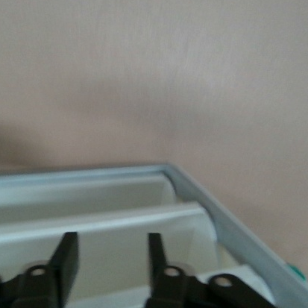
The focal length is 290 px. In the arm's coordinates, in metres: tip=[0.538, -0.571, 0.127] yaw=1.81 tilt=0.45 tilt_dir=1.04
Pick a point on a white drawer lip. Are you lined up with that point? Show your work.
White drawer lip: at (76, 225)
Where the gripper would land: (75, 167)
Error right in the picture ≈ -0.013 m
Error up in the picture ≈ -0.008 m
Picture right, in the arm's axes = (cos(yaw), sin(yaw)) = (cos(1.81), sin(1.81)) = (-0.237, 0.972)
Picture up, in the arm's axes = (-sin(yaw), cos(yaw)) = (-0.972, -0.237)
Move = error right * picture right + error up * picture up = -0.013 * (-0.237, 0.972) + (-0.008) * (-0.972, -0.237) = (0.011, -0.011) m
Goal = tip + move = (0.538, -0.571) + (0.011, -0.011) = (0.549, -0.582) m
Distance to move = sqrt(0.011^2 + (-0.011)^2) = 0.016 m
Lined up (within 0.02 m)? 0.016 < 0.02, so yes
